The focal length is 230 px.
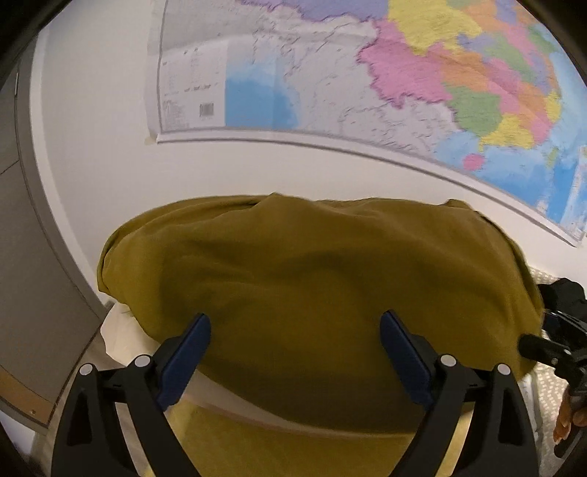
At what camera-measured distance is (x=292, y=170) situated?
1.029 ft

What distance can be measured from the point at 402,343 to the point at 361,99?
278 mm

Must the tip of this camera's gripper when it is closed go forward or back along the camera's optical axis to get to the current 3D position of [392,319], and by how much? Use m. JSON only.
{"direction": "back", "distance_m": 0.034}

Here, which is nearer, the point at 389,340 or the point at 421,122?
the point at 389,340

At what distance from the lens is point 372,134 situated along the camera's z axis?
10.06 inches

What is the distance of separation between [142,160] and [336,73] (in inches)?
15.23

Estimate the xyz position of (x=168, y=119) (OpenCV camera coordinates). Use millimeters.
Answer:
(-215, -227, 294)

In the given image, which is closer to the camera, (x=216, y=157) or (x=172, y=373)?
(x=172, y=373)

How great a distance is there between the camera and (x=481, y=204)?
260 mm

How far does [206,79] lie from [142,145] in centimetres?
19.3

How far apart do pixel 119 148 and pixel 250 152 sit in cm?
33.0

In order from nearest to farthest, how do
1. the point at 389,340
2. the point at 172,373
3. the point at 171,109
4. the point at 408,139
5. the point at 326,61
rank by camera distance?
1. the point at 172,373
2. the point at 389,340
3. the point at 326,61
4. the point at 408,139
5. the point at 171,109

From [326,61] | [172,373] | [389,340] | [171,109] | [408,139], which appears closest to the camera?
[172,373]

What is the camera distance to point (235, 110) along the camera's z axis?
273mm

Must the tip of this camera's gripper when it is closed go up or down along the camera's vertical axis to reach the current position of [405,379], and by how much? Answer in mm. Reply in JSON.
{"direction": "down", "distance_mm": 18}

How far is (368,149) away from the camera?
0.882 feet

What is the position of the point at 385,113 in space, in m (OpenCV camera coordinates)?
(0.117, -0.178, 0.233)

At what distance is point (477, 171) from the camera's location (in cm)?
23.4

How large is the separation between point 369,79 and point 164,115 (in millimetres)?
328

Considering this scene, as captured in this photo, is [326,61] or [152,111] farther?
[152,111]

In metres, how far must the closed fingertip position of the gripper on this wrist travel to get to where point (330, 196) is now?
0.23

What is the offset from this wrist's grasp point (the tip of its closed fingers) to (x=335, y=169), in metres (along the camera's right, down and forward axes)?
(0.058, -0.151, 0.169)

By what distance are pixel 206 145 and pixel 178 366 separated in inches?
13.34

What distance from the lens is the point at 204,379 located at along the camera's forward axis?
0.419 ft

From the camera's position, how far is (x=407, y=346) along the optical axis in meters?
0.08

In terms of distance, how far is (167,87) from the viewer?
257 millimetres

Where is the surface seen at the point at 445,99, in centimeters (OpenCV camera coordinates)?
(19.6, -19.9, 19.4)
